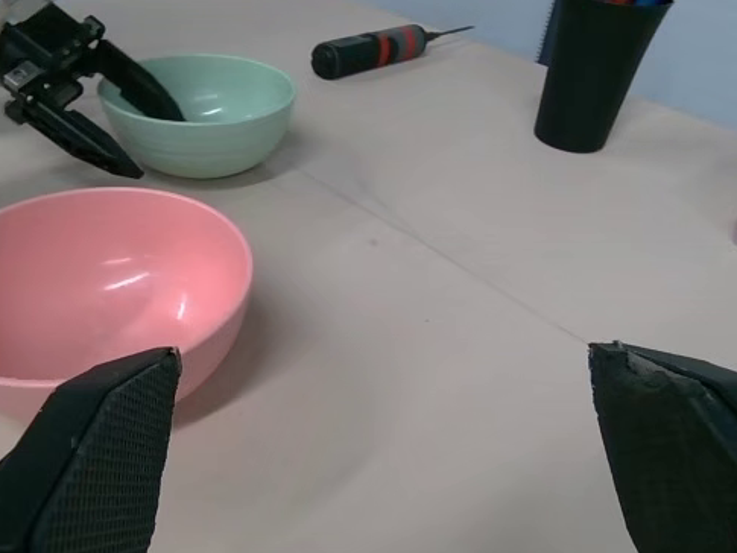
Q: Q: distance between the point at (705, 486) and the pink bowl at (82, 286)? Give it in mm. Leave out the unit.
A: 278
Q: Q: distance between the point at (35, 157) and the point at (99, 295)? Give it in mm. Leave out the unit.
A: 182
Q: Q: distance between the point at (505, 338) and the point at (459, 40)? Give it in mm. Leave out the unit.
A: 525
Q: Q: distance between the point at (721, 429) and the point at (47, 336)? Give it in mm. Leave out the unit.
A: 270
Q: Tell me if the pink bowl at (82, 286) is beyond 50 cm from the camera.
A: no
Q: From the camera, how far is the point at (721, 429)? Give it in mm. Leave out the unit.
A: 70
